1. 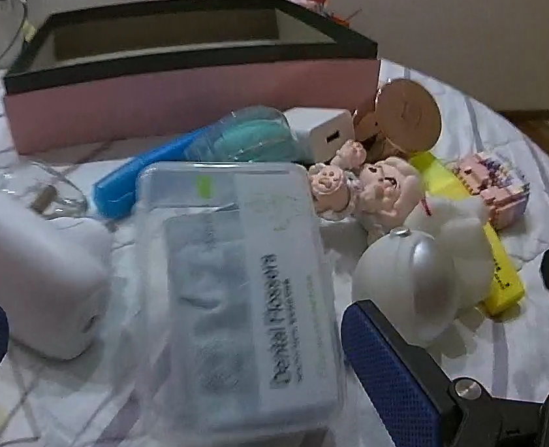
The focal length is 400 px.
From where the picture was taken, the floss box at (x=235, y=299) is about 10.5 cm away.
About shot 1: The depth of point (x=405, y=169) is 19.1 cm.
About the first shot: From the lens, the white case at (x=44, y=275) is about 11.7 cm away.
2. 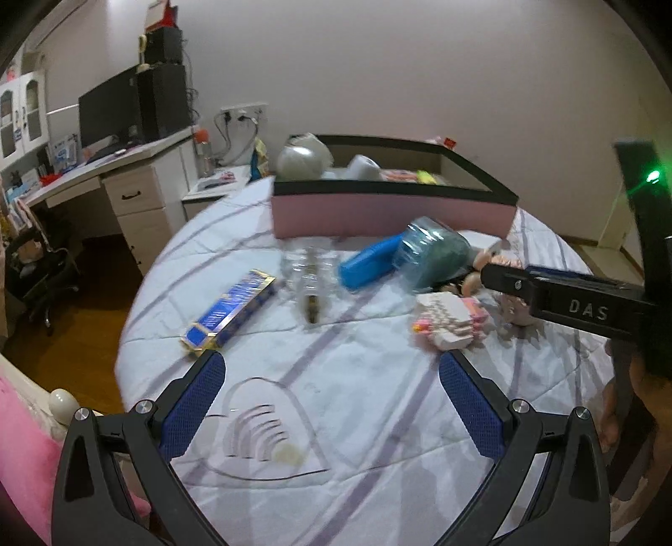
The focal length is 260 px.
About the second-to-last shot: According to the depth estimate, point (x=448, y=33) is 166.1 cm from the camera.
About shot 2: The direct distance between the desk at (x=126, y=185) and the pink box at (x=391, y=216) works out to 106.9 cm.
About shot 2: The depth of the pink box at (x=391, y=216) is 24.4 cm.
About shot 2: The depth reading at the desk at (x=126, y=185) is 76.1 cm.
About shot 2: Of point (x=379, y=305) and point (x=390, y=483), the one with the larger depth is point (x=379, y=305).
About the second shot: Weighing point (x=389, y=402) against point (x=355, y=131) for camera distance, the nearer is point (x=389, y=402).
